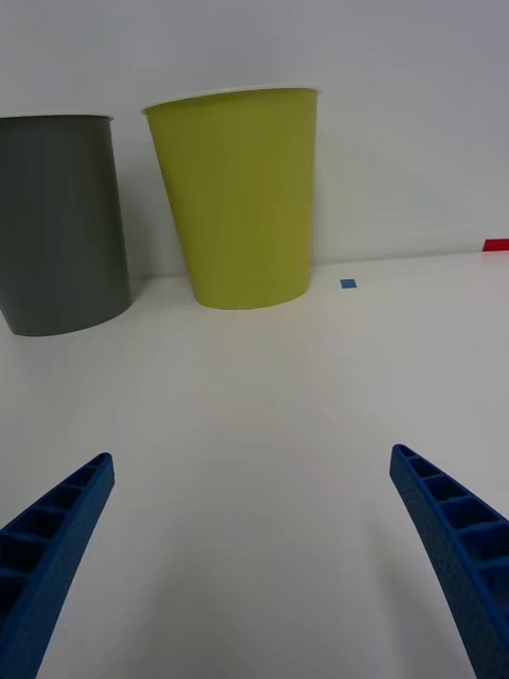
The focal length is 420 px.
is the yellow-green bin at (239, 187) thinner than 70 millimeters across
No.
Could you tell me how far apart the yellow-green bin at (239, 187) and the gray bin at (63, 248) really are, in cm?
About 20.4 centimeters.
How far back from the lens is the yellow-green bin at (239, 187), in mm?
About 436 millimeters.
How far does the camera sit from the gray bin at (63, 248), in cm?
About 45.6 centimeters.
